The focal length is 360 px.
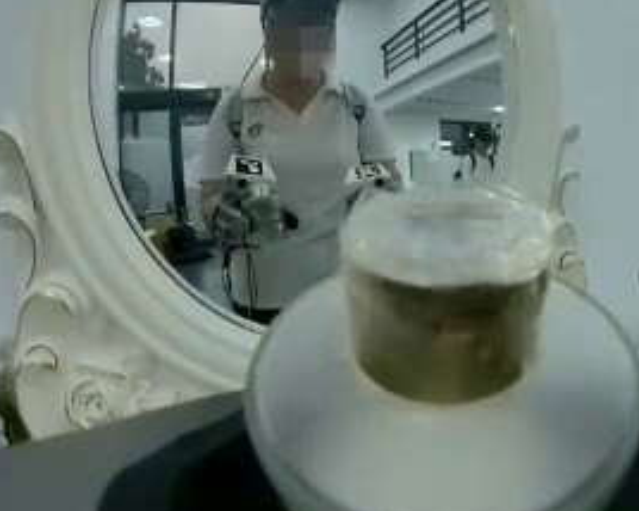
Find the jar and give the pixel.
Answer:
(444,380)

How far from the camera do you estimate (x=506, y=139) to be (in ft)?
1.264

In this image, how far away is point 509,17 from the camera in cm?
34.0

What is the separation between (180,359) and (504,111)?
441mm

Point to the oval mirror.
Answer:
[315,103]

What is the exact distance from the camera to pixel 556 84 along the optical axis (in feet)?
1.124

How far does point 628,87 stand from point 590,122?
0.508 ft

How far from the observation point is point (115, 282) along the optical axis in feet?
0.961

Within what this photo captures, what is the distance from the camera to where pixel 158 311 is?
0.995ft

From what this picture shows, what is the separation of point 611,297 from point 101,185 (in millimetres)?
680

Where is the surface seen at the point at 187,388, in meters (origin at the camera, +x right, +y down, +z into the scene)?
(-0.121, 0.118, 0.330)

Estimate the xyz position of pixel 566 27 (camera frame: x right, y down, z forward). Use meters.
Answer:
(0.318, -0.310, 0.346)

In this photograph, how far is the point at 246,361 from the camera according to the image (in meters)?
0.325

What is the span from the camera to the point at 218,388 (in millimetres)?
327

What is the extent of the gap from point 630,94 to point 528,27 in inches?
11.02

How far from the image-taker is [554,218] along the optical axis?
382mm
